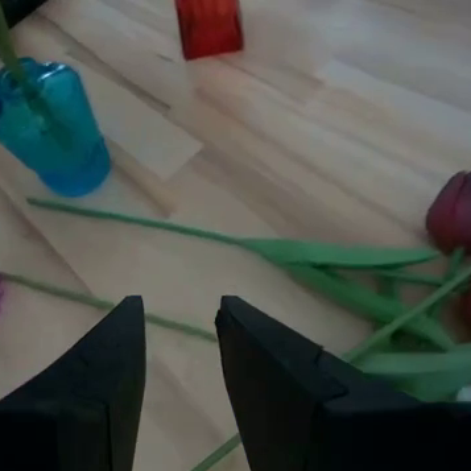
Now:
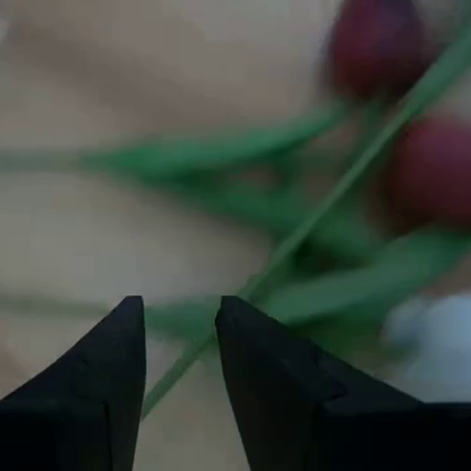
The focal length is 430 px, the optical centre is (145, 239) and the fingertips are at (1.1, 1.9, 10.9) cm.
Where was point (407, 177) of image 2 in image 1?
out of view
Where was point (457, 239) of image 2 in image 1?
out of view
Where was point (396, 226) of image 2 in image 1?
[469, 335]
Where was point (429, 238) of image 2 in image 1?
out of view
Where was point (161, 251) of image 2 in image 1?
[288, 315]
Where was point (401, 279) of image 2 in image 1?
[469, 368]
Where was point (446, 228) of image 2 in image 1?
out of view
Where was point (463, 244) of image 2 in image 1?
out of view
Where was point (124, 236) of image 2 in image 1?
[261, 299]
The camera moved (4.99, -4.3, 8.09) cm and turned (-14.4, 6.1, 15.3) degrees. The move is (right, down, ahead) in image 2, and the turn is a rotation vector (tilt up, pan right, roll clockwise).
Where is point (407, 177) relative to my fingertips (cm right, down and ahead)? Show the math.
Match in image 1: out of view, so can't triangulate
Estimated depth ≈ 13.9 cm
Right of the camera = (x - centre x) × depth / focal length = (407 - 145) × 13.9 / 430 = 8.5 cm
Down from the camera = (y - centre y) × depth / focal length = (177 - 239) × 13.9 / 430 = -2.0 cm
Offset = (right, down, depth) - fingertips = (8.5, -2.0, 13.9) - (1.1, 1.9, 10.9) = (7.4, -3.9, 3.0) cm
Is that point where the fingertips would close? no
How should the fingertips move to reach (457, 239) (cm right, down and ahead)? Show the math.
Match in image 1: out of view, so can't triangulate
Estimated depth ≈ 13.8 cm
Right of the camera = (x - centre x) × depth / focal length = (457 - 145) × 13.8 / 430 = 10.0 cm
Down from the camera = (y - centre y) × depth / focal length = (239 - 239) × 13.8 / 430 = 0.0 cm
Offset = (right, down, depth) - fingertips = (10.0, 0.0, 13.8) - (1.1, 1.9, 10.9) = (8.9, -1.9, 2.9) cm
Is that point where the fingertips would close? no
